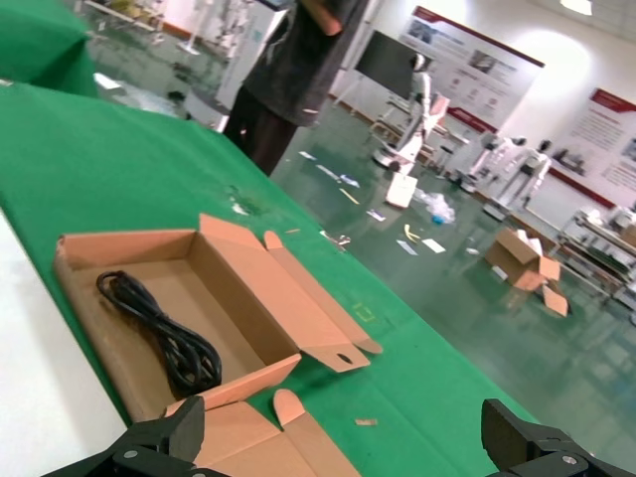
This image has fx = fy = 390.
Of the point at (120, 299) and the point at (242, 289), the point at (120, 299) is lower.
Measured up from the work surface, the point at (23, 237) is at 0.0 cm.
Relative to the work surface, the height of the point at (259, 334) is 2.0 cm.
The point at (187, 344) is 4.5 cm above the work surface.
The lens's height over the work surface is 34.6 cm.
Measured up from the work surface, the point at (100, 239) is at 4.1 cm.
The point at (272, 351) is 1.9 cm above the work surface.
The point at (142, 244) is 2.9 cm above the work surface.
